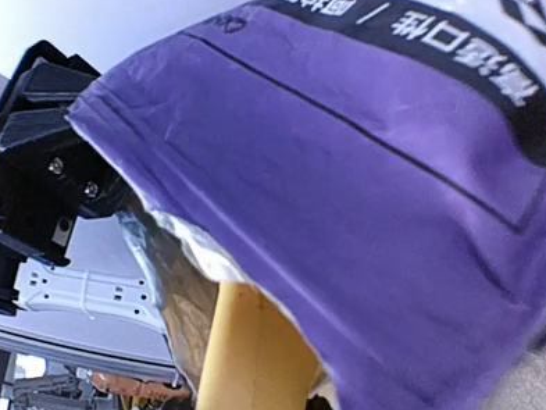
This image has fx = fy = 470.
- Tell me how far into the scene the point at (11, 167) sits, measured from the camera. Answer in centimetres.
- 17.9 cm.
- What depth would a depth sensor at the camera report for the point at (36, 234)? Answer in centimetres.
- 20.0 cm.
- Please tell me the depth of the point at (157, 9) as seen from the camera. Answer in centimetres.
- 61.6 cm.
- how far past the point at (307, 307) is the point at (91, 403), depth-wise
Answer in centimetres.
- 120.5 cm.
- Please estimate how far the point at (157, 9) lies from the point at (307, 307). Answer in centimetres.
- 63.4 cm.
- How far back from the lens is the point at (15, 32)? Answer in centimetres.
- 56.0 cm.
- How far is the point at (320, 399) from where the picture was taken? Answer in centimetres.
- 8.3 cm.
